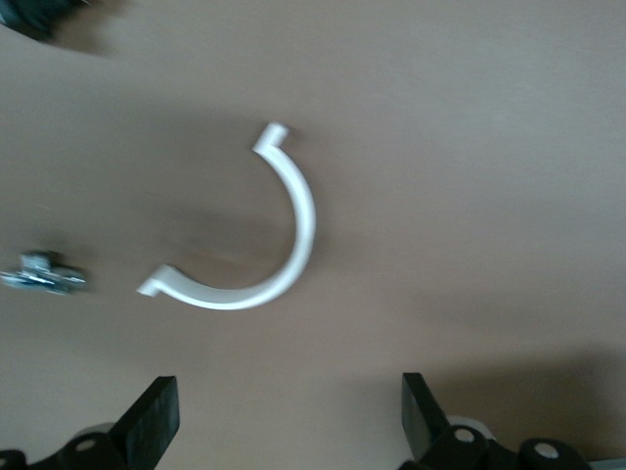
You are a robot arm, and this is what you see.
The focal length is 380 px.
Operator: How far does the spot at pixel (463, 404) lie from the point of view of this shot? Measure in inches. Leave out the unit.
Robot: 15.5
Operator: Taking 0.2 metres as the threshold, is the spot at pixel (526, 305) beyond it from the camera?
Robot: yes
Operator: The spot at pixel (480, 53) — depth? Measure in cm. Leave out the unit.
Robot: 28.7
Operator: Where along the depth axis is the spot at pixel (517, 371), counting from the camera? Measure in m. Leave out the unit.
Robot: 0.377
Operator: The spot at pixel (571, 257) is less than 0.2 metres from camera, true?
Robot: no
